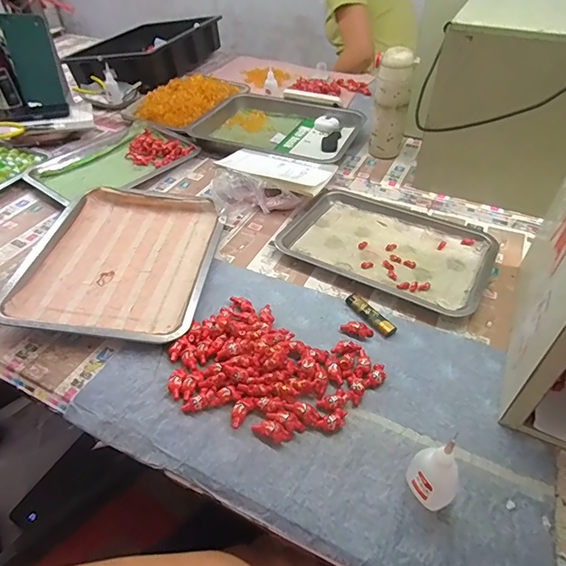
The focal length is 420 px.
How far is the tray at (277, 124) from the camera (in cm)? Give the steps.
Opposite edges: (192, 124), (353, 140)
Real size ≈ 37.4 cm
Size in the image = sqrt((353 - 192)^2 + (140 - 124)^2) = 162 px
Depth = focal length * real size / size in the image = 420 * 37.4 / 162 = 97.0 cm
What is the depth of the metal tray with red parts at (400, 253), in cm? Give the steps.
Opposite edges: (295, 218), (488, 281)
Real size ≈ 33.2 cm
Size in the image = sqrt((488 - 295)^2 + (281 - 218)^2) = 203 px
Depth = focal length * real size / size in the image = 420 * 33.2 / 203 = 68.7 cm
